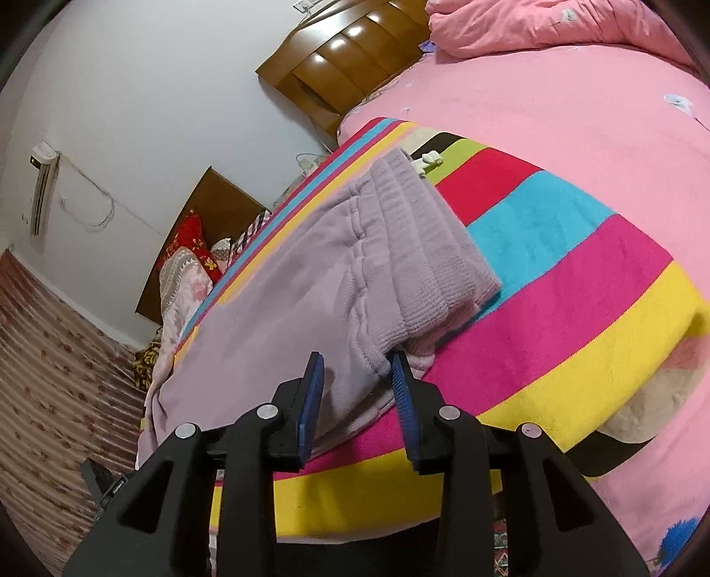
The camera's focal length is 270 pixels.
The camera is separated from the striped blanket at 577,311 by 9.4 cm.
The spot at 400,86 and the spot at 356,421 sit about 122.6 cm from each other.
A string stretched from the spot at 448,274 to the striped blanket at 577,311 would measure 6.8 cm.
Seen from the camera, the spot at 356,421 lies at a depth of 14.2 cm.
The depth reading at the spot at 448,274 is 12.9 cm.
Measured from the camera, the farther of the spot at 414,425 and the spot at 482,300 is the spot at 482,300.
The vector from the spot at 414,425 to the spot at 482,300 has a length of 7.6 cm.
